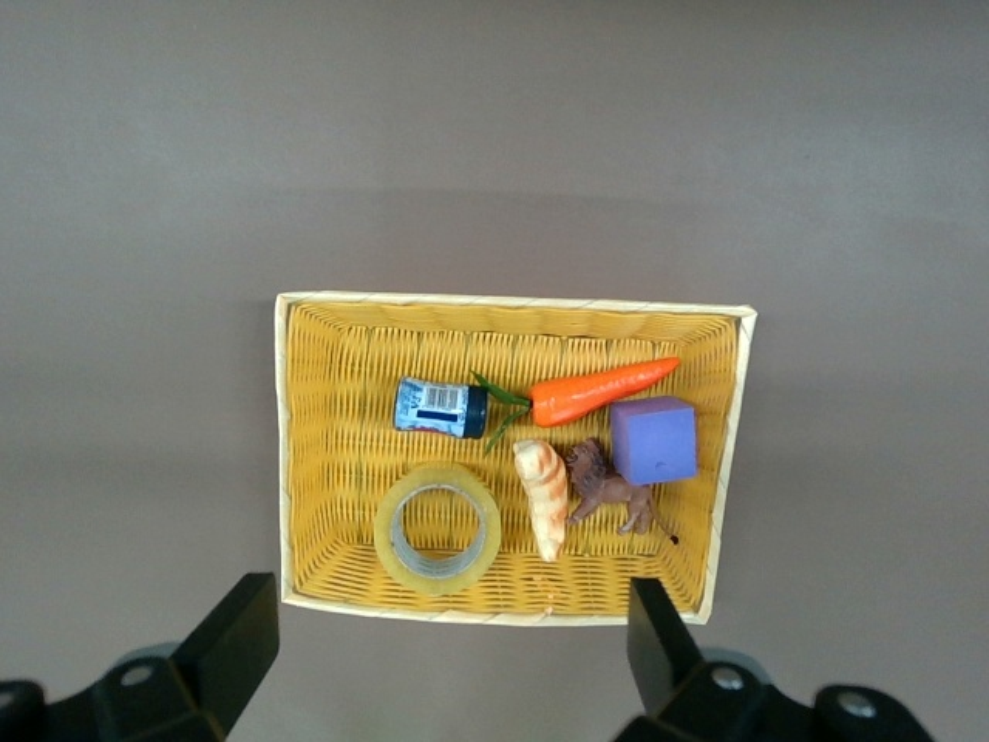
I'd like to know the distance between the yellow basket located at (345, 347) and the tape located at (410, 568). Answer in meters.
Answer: 0.204 m.
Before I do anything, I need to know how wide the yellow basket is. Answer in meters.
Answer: 0.381 m.
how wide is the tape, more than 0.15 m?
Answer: No.
